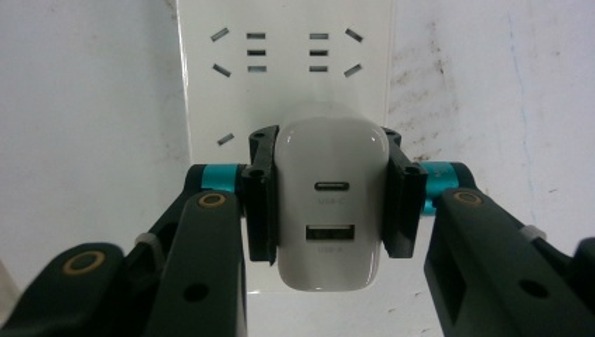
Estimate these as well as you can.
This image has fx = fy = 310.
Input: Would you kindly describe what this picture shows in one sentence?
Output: A black gripper with teal accents holds a white charger with two USB ports in front of a white power strip on a pale, scuffed surface.
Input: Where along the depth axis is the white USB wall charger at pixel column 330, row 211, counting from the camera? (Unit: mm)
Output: 94 mm.
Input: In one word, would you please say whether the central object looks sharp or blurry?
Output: Sharp
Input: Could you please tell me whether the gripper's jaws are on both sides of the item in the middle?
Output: Yes, on both sides.
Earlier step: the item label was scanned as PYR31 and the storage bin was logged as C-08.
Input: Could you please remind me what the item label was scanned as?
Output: The item label was scanned as PYR31.
